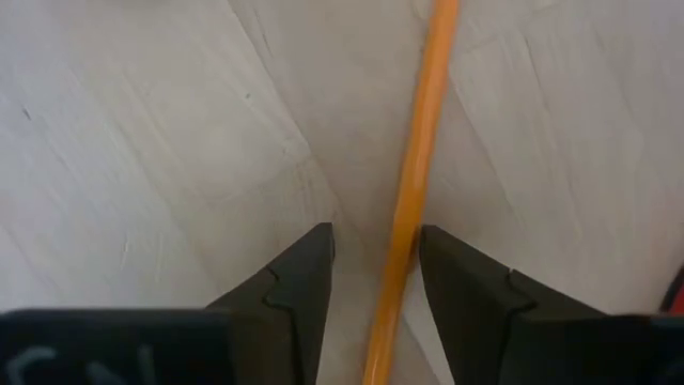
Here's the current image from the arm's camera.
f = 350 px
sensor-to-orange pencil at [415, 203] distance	10 cm
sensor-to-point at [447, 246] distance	9 cm
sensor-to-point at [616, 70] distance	10 cm
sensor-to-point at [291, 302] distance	6 cm
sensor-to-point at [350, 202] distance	10 cm
